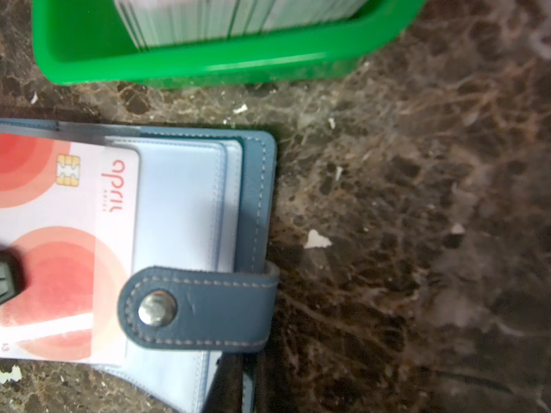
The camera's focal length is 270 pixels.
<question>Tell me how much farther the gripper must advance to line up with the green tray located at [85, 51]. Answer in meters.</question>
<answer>0.024 meters.</answer>
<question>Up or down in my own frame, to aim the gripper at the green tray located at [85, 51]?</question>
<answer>Up.</answer>
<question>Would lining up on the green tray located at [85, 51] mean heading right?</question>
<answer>Nope.</answer>
